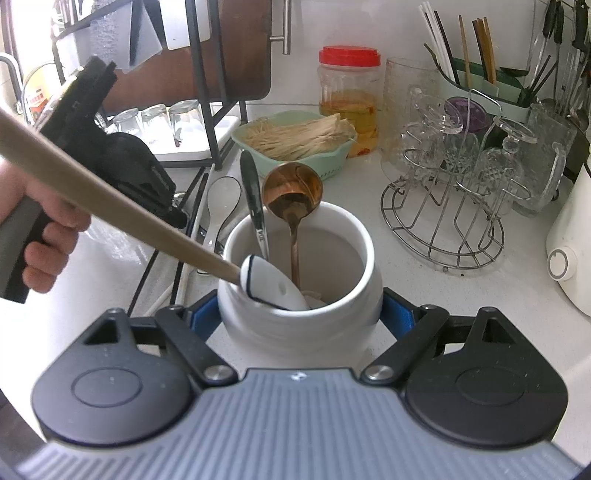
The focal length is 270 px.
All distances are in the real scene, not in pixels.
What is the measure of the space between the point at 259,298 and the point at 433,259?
24.2 cm

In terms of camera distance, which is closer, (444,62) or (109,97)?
(444,62)

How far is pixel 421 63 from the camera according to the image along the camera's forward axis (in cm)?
37.8

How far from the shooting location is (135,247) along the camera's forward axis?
11.64 inches

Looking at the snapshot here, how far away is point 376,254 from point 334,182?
0.134m

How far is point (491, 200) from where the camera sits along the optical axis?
12.00 inches

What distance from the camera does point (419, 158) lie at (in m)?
0.290

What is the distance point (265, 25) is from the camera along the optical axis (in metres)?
0.337

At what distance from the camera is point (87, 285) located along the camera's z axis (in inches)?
9.88

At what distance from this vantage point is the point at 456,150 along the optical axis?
272 millimetres

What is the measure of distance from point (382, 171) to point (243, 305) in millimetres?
352

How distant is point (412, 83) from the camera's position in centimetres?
35.2

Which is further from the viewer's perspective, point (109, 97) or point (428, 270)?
point (109, 97)

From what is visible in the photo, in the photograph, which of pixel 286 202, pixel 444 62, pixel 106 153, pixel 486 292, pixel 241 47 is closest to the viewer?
pixel 286 202

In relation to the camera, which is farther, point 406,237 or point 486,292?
point 406,237

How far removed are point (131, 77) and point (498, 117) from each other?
0.584 m

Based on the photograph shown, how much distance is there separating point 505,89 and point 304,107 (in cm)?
37.4

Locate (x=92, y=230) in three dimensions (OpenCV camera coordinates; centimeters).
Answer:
(-30.6, 0.5, 31.9)

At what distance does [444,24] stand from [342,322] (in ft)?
1.607

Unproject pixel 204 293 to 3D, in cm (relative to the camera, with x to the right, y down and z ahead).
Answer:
(-9.3, 6.4, 24.9)

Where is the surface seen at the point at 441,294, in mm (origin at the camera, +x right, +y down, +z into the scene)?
(141, 67, 241)

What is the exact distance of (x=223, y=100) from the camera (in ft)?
1.297

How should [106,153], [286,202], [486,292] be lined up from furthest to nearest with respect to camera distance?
[486,292] → [106,153] → [286,202]
